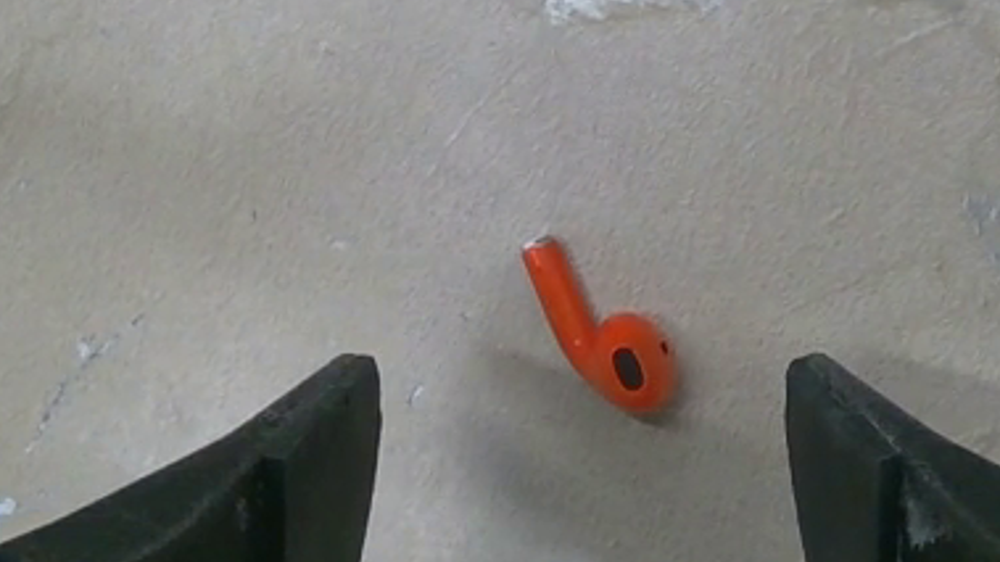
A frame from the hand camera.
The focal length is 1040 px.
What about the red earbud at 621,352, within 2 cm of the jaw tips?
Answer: yep
